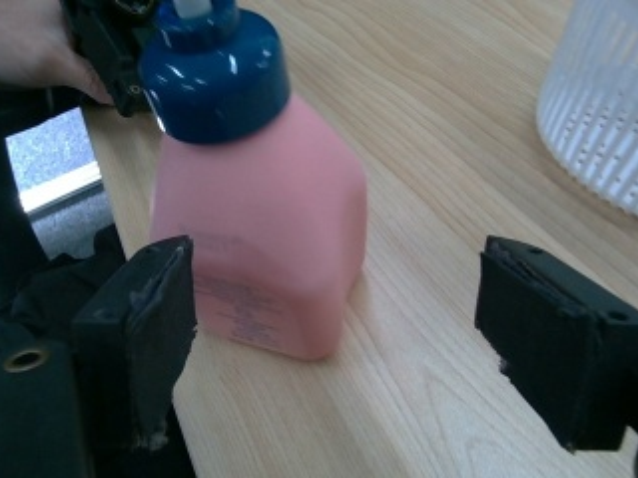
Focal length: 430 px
Operator: Between the spot at (377, 88) and the spot at (142, 271), which is at greater depth?
Robot: spot at (377, 88)
Operator: Compute the depth of the spot at (246, 305) in camera coordinates. I need it in inches. Round it.
Robot: 6
Operator: Tell me how far it is between the spot at (40, 228) and the spot at (377, 88). I need it in inches. Round it.
Robot: 46
Operator: What distance separates the spot at (40, 228) from the camera? I need it in inches. Round it.
Robot: 45
